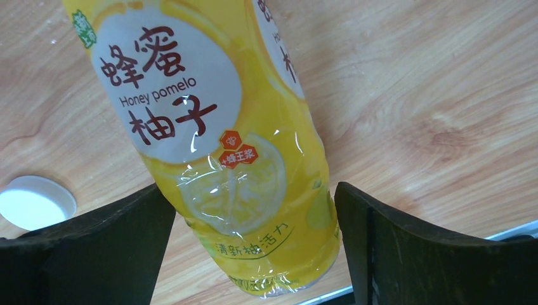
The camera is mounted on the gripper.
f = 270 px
Operator: So that the arms' paths don't cross, which object should the left-hand arm in the image handle, the slim yellow plastic bottle near (189, 56) or the white cap near (38, 203)?
Robot: the white cap
Operator: To tap the white cap near (38, 203) on the edge farthest from the gripper, which edge should the gripper aim for, left or right as seen by the camera?
Robot: left
Operator: Someone ordered these by distance from the lens, farthest first: the white cap near (38, 203), then the slim yellow plastic bottle near (189, 56). Is that wrong or correct?
Robot: correct
